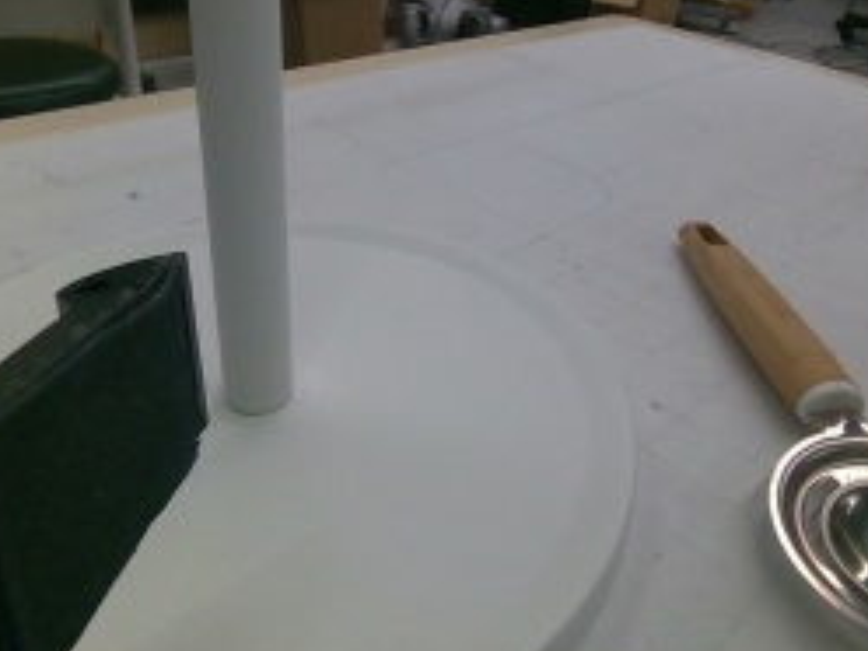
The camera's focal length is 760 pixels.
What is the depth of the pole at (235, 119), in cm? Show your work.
Physical size ~ 1.7 cm
Edges: (201, 121), (282, 117)
Apparent size = sqrt((282 - 201)**2 + (121 - 117)**2) = 81 px
Depth = focal length * physical size / apparent size = 760 * 1.7 / 81 = 16.0 cm
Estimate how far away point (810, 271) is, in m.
0.32
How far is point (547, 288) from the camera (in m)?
0.29
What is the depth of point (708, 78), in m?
0.58
